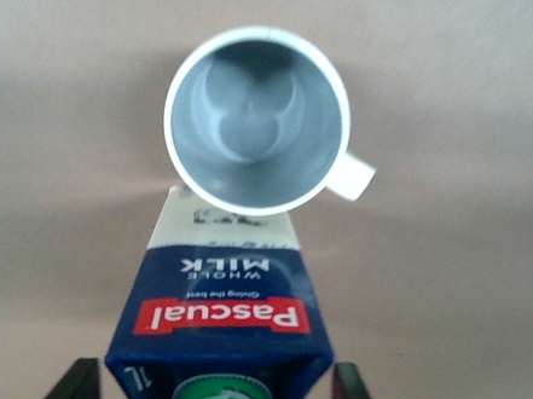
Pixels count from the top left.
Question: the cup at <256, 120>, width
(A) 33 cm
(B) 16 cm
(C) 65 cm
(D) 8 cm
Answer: D

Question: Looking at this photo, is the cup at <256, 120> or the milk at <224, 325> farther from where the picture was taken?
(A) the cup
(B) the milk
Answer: A

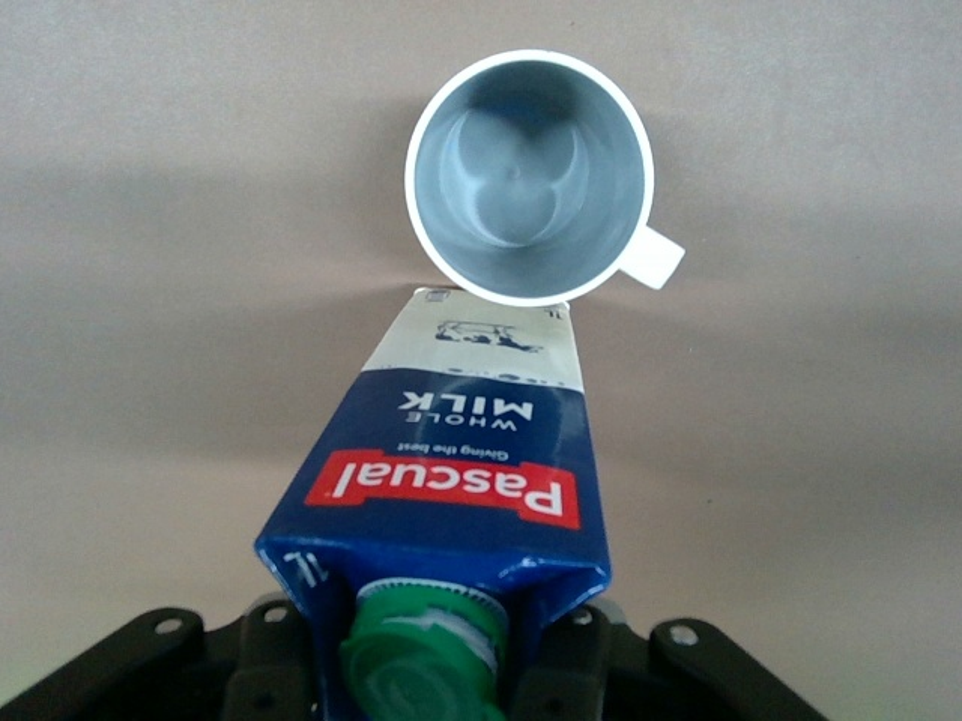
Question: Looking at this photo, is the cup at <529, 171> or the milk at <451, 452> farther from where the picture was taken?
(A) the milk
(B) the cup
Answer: B

